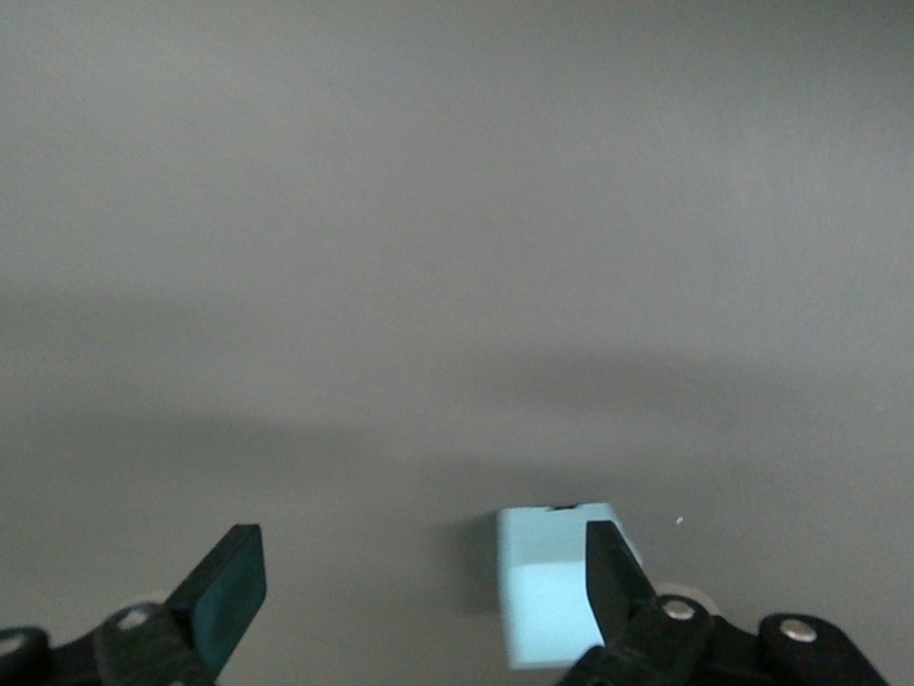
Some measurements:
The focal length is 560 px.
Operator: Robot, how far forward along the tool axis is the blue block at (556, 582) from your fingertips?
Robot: 10.1 cm
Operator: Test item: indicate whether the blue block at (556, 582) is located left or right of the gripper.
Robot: right
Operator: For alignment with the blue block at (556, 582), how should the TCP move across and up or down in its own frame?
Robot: right: 5.7 cm / down: 6.1 cm
